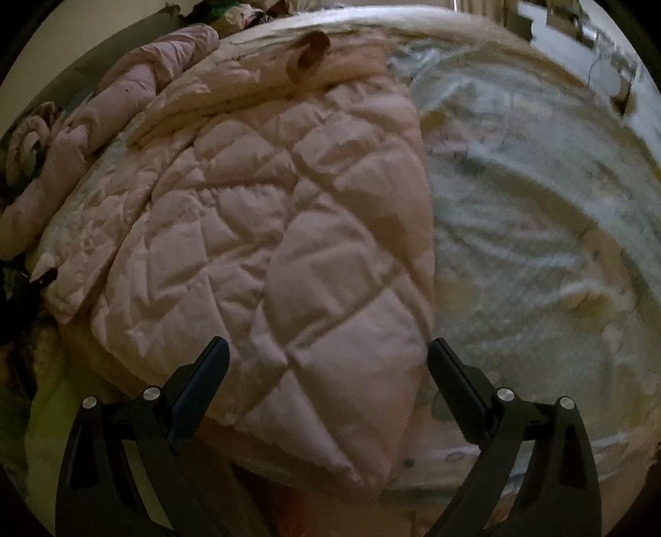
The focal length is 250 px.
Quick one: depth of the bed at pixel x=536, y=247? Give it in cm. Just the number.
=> 13.8
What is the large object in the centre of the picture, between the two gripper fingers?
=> A pink quilted textile item
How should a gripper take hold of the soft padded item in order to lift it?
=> It should pinch a fold of the fabric firmly and lift slowly so that the material does not slip or snag.
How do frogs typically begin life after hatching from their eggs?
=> Frogs typically begin life as tadpoles that live in water.
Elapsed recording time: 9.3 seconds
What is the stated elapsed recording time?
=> 9.3 seconds
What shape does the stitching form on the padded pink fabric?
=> The stitching forms a pattern of diamonds.
